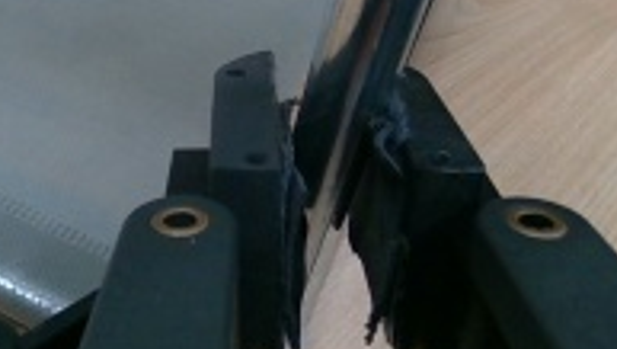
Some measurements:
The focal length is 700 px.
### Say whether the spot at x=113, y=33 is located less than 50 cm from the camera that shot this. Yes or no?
Yes

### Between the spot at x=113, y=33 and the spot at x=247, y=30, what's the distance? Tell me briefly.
My estimate is 4.7 cm.

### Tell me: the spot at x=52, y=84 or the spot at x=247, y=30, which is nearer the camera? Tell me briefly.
I'd say the spot at x=52, y=84.

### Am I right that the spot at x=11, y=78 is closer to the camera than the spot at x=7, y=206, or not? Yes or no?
No

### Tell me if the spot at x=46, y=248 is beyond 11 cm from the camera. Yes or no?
Yes

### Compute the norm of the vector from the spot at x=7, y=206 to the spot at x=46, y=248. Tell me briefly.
Around 1.6 cm.

